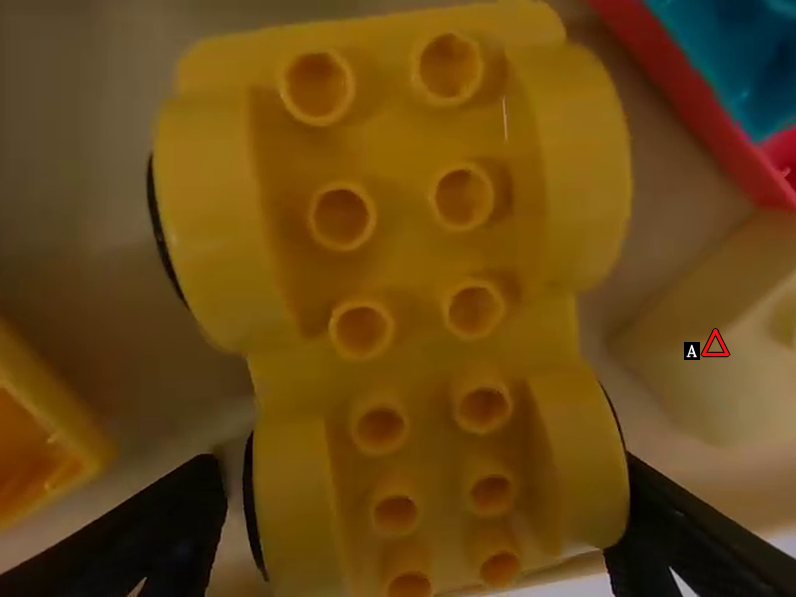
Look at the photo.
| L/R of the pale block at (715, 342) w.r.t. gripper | right |
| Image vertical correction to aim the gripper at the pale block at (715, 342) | up |
